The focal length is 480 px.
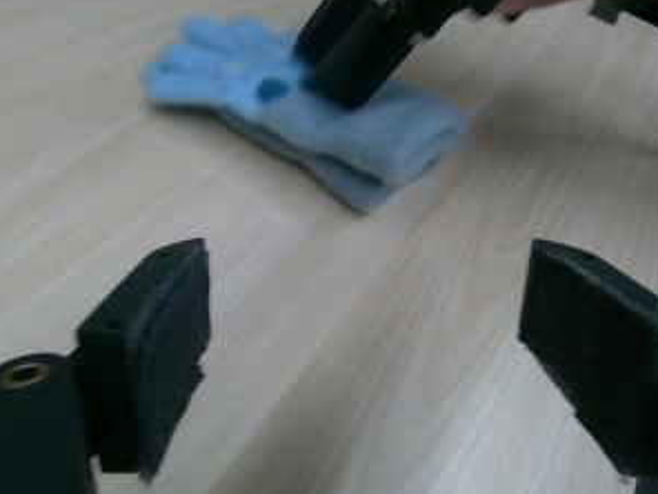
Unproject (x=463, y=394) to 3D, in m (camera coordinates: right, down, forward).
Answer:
(0.044, 0.049, 0.159)

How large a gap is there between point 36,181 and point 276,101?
0.309 ft

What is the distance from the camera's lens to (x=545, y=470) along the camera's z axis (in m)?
0.150

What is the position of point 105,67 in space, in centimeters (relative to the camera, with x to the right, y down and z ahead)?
(-10.2, -8.2, 21.8)

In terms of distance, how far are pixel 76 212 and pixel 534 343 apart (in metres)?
0.153

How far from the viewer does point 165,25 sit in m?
0.247

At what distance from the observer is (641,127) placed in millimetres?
286

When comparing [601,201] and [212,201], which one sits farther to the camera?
[601,201]

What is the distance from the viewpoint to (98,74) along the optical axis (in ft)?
0.703

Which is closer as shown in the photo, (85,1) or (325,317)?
(325,317)

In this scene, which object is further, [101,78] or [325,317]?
[101,78]

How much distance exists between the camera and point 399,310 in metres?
0.174

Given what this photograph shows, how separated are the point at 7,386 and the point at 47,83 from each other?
186 millimetres

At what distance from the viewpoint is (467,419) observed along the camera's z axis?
15.5 centimetres

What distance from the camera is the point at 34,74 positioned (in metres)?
0.205

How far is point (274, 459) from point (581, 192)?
0.193 m

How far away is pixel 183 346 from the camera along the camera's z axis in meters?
0.082
